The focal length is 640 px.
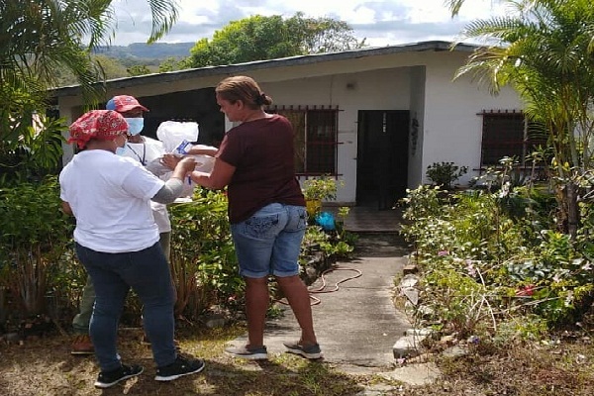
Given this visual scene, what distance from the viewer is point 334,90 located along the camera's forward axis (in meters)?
11.8

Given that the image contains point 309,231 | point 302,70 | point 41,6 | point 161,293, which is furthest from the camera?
point 302,70

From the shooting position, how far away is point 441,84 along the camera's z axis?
36.2ft

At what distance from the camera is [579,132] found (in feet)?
23.6

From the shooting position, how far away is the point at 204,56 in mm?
38594

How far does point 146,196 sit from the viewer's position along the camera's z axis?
3.05 metres

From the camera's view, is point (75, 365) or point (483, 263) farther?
point (483, 263)

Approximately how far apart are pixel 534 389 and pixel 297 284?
1359 millimetres

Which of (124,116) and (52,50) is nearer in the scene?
(124,116)

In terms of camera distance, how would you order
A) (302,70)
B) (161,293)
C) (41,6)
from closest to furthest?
(161,293) < (41,6) < (302,70)

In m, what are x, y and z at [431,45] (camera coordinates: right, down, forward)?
(2.16, -2.46, 10.30)

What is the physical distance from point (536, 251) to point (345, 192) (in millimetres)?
6904

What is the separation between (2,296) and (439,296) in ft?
9.57

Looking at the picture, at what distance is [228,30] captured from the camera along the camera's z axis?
40562 millimetres

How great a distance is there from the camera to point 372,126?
14.1 m

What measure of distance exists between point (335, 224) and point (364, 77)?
12.1 feet

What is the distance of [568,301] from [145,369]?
9.12 feet

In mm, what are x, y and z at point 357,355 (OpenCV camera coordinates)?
(383, 993, 4023)

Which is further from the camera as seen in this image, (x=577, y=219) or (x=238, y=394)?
(x=577, y=219)

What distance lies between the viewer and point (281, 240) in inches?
143

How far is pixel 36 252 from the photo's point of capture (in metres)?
4.49

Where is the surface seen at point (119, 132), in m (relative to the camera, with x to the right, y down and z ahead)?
(-0.89, -0.33, 3.19)

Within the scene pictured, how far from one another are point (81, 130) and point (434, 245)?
171 inches
